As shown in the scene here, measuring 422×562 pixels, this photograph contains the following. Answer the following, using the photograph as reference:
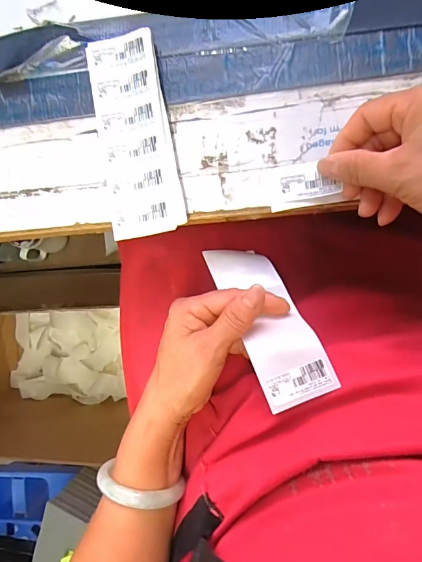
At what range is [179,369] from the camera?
10.78 inches

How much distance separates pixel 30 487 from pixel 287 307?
3.379ft

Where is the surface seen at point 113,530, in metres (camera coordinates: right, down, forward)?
(-0.071, 0.182, 0.276)

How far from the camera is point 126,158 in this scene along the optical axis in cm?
29.7

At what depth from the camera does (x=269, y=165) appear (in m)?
0.293

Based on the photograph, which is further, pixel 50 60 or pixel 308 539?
pixel 50 60

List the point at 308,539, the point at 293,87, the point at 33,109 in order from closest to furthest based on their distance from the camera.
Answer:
the point at 308,539 → the point at 293,87 → the point at 33,109

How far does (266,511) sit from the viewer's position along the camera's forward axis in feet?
0.777

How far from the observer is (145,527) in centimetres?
28.3

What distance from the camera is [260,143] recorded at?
0.965ft

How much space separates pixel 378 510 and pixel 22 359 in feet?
3.666

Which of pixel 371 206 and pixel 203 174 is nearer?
pixel 371 206

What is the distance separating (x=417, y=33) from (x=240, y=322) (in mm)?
246

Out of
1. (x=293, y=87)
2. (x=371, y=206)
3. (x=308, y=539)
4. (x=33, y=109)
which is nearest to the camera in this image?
(x=308, y=539)

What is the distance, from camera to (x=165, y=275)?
1.197 ft

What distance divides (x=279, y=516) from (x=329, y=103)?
28.7 centimetres

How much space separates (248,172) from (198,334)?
13.1cm

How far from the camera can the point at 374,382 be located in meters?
0.258

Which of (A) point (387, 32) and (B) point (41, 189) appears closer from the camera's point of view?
(A) point (387, 32)

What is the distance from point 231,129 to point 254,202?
0.202 feet

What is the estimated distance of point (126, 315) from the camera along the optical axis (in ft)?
1.286

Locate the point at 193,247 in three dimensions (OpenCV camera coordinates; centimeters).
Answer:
(-1.8, -3.3, 37.6)

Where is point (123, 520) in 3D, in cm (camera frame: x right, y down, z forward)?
(-6.5, 17.6, 27.7)
